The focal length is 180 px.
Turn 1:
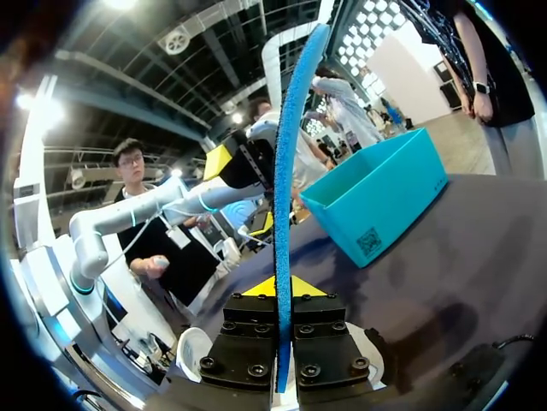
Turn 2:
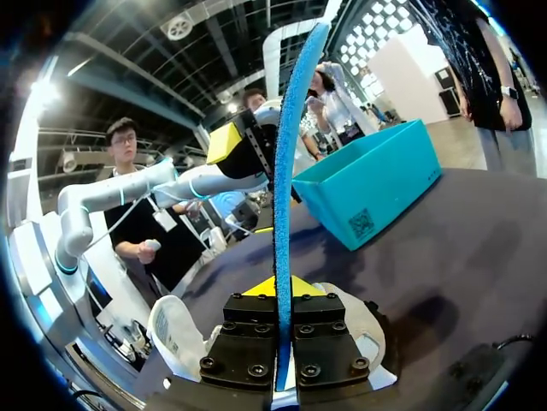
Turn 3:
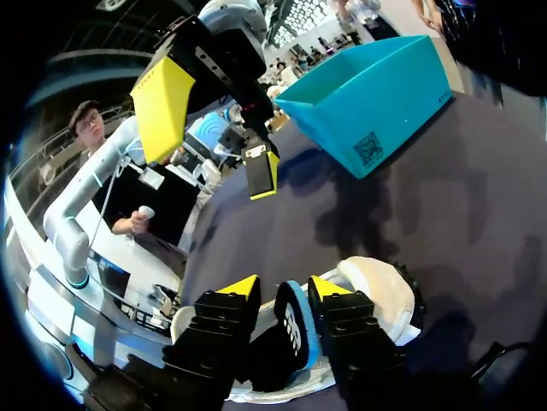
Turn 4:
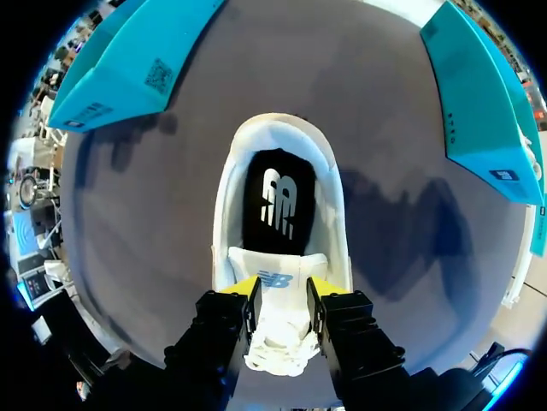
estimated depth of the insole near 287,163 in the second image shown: 0.065 m.
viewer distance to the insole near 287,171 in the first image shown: 0.066 m.
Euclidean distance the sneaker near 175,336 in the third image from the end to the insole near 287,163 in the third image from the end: 0.157 m.
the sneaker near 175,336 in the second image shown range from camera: 0.102 m.
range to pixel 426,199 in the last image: 0.185 m.
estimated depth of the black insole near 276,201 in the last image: 0.152 m.
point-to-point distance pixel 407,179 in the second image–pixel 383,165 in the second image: 0.069 m.
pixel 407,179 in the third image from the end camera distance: 0.292 m.
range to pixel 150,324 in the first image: 1.712 m.
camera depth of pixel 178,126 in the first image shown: 4.816 m.
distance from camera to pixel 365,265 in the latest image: 0.199 m.
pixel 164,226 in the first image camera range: 0.773 m.
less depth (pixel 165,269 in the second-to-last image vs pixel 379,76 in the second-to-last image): Pixel 379,76 in the second-to-last image.
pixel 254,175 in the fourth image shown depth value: 0.148 m.
